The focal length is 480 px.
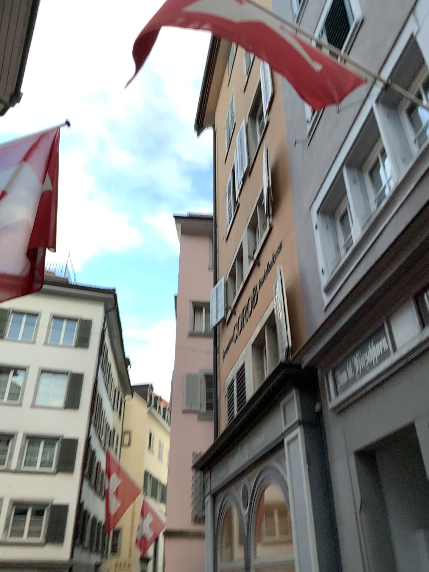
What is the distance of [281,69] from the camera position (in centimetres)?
209

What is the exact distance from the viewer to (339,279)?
466 centimetres

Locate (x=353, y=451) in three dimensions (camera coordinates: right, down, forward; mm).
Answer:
(1273, 1562, 4344)

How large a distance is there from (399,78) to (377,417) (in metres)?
2.99

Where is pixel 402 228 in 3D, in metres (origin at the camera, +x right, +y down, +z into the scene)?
(1.34, -0.37, 3.39)

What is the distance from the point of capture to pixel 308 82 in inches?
84.1

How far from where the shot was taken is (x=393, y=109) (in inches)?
167

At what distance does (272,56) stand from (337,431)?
11.7ft

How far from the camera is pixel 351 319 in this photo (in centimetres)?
432

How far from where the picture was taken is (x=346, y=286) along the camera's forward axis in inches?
165

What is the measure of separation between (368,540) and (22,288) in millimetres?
3485

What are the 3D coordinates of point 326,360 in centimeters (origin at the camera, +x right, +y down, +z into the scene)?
(113, 79, 475)

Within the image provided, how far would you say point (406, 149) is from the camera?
4074 mm

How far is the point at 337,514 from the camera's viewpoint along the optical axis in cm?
438

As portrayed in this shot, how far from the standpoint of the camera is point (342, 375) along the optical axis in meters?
4.58
